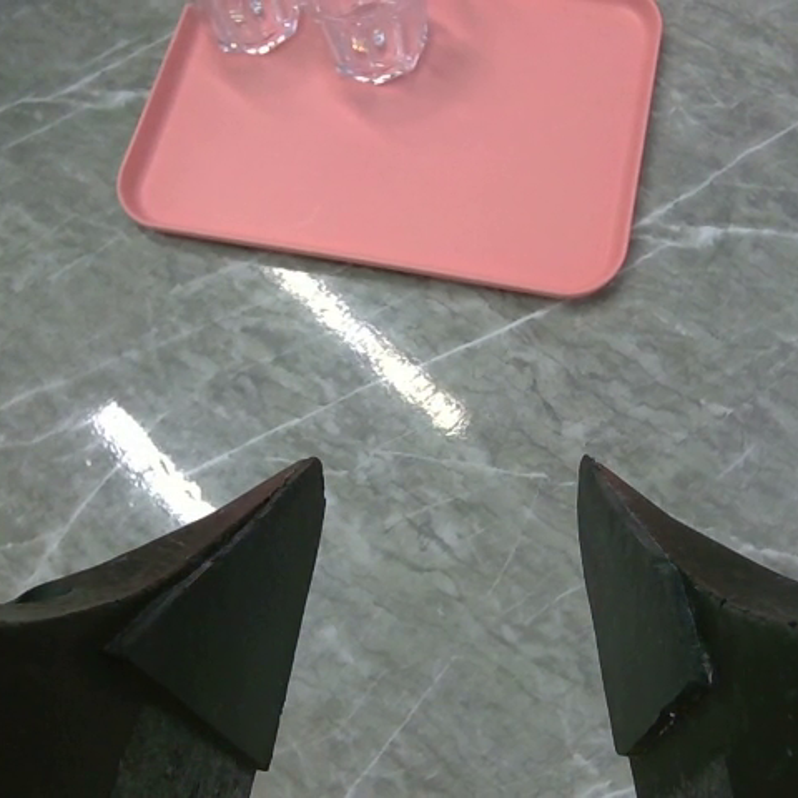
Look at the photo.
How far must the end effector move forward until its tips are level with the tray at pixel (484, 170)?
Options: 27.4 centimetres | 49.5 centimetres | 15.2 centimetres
27.4 centimetres

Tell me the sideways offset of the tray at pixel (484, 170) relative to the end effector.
1.2 centimetres to the right.

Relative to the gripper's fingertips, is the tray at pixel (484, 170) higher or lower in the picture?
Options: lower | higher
higher

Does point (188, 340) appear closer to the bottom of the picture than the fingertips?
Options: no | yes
no

